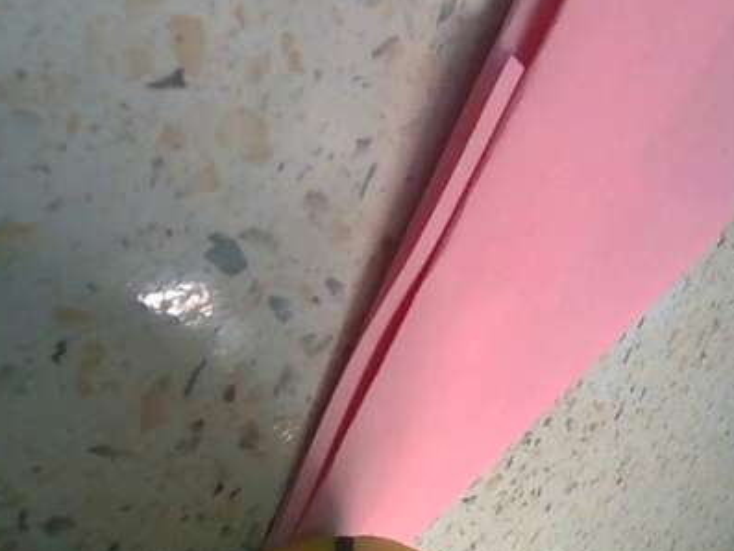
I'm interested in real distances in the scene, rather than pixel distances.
point-to-point distance the spot at pixel (x=683, y=537)–the spot at pixel (x=305, y=389): 22.1 centimetres
the spot at pixel (x=211, y=233) to the spot at pixel (x=281, y=248) straight line: 0.8 centimetres
the spot at pixel (x=444, y=459) z distance from camera: 10.5 centimetres
the spot at pixel (x=444, y=459)–the spot at pixel (x=183, y=257) distance: 5.9 centimetres
camera depth of the spot at pixel (x=281, y=248): 6.8 centimetres
